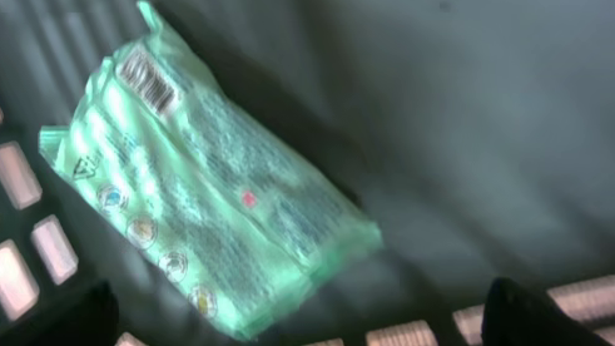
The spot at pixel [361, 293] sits 18 cm from the camera.
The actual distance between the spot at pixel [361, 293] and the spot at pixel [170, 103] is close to 11 cm.
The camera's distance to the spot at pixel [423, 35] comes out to 16 cm.
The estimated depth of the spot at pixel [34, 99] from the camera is 17 cm.
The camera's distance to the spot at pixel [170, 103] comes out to 16 cm.
